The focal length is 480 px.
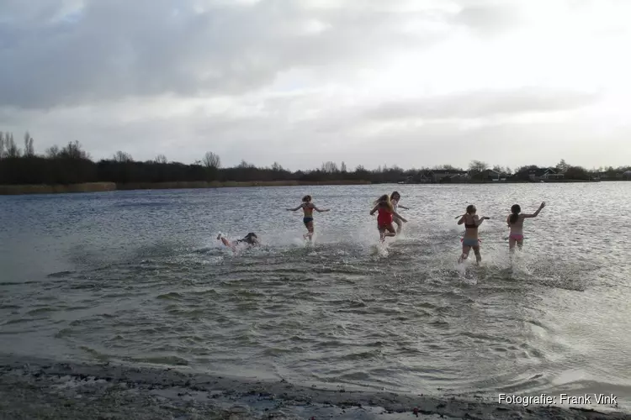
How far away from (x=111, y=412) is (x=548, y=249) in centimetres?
1368

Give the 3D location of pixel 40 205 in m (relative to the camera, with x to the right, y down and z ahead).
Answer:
(-26.67, -0.45, 46.94)

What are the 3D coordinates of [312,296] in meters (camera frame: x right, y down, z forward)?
(-0.05, 1.54, 8.58)

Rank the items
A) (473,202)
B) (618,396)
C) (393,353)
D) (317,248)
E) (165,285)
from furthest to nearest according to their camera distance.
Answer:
(473,202), (317,248), (165,285), (393,353), (618,396)

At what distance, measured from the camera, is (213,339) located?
20.5 feet

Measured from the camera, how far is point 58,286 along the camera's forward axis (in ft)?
33.3

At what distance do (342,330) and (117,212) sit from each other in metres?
34.7

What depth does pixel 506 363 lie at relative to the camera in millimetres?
5285

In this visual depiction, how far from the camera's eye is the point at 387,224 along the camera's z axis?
1452cm

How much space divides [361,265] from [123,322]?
20.1ft

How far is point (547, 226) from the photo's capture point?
2194 cm

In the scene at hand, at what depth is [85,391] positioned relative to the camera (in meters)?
4.50

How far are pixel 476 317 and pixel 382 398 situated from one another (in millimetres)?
3339

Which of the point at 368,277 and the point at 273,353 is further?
the point at 368,277

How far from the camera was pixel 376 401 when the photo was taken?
427cm

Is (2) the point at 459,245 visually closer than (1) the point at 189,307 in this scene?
No

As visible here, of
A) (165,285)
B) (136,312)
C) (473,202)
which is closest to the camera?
(136,312)

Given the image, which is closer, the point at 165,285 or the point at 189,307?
the point at 189,307

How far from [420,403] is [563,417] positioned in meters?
1.13

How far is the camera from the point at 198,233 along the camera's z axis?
2078cm

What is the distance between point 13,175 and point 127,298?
8330 centimetres

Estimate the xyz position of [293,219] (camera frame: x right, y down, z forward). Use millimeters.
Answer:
(-1250, 542, 27109)

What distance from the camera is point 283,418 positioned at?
154 inches
